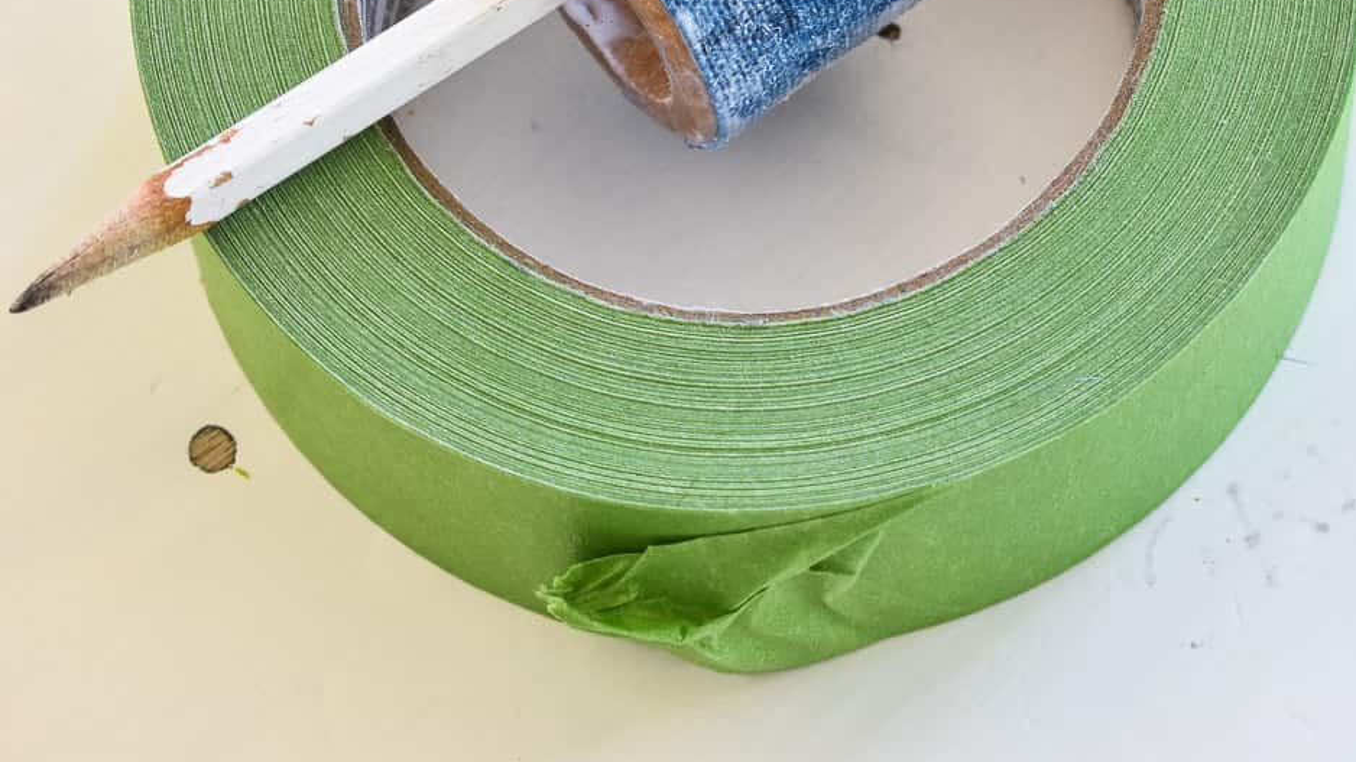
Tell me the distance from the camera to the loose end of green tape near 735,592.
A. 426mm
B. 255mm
A. 426mm
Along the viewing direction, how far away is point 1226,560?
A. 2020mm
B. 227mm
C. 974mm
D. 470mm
D. 470mm
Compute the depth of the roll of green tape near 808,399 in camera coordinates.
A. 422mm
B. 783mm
A. 422mm
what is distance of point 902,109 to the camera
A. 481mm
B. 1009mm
A. 481mm
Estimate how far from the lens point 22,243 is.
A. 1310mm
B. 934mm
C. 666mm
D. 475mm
D. 475mm
